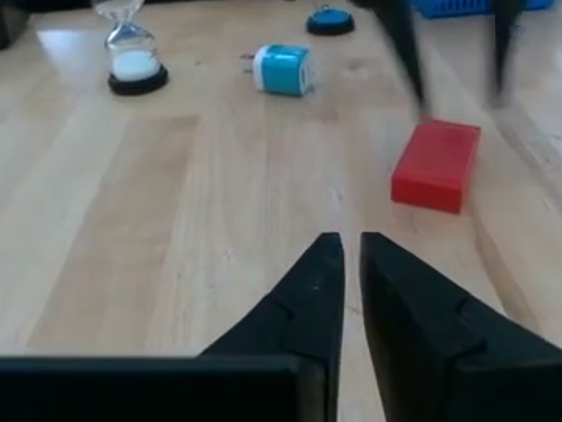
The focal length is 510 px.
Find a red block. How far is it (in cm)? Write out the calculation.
Position in the image: (436, 164)
Edges: (402, 157), (469, 171)
Span in pixels = √((469 - 402)² + (171 - 157)²) = 68 px
True span ≈ 3.4 cm
Depth = focal length · true span / span in pixels = 510 · 3.4 / 68 = 25.5 cm
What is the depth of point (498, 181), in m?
0.262
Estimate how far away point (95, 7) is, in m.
0.349
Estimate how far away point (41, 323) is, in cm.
20.2
